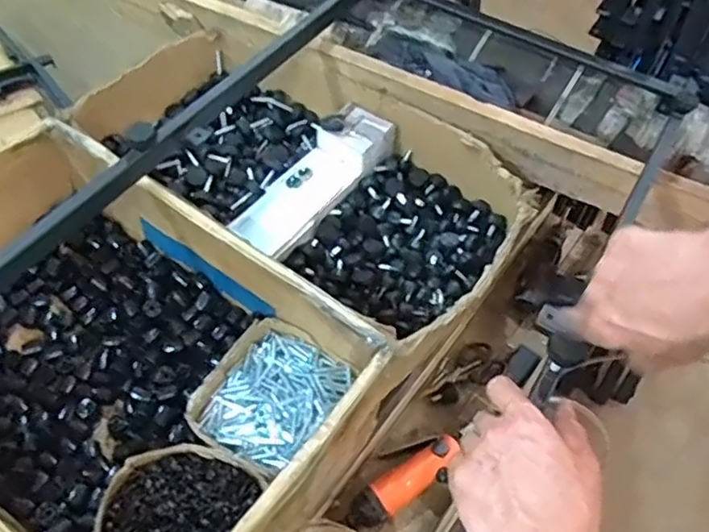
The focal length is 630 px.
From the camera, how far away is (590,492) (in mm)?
435

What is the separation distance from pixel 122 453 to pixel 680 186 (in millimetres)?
729

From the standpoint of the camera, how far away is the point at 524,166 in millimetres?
911

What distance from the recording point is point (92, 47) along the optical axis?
2184 mm

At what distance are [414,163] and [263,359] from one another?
0.388 m

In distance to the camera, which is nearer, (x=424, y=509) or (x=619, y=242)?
(x=619, y=242)

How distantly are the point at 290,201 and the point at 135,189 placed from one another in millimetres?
198

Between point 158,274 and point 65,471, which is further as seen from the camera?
point 158,274

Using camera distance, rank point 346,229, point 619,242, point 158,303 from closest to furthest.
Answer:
point 619,242 < point 158,303 < point 346,229

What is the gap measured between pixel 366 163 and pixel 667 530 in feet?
3.480

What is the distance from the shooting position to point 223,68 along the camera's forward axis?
1.018m

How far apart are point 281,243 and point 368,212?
0.146m

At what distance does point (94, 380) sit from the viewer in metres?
0.737

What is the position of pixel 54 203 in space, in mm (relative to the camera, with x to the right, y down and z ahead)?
(-393, -82, 826)

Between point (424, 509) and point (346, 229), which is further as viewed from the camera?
point (346, 229)

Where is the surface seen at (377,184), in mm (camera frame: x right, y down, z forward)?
(33, -116, 905)

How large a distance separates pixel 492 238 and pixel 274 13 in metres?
0.531

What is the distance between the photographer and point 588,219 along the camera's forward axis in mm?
1054

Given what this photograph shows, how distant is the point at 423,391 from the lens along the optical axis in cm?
82.9

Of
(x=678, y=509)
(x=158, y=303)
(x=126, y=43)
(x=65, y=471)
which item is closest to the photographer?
(x=65, y=471)

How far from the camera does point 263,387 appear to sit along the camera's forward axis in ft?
2.279

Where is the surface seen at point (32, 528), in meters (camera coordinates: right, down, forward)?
(-0.319, 0.260, 0.626)

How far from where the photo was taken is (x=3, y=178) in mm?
750
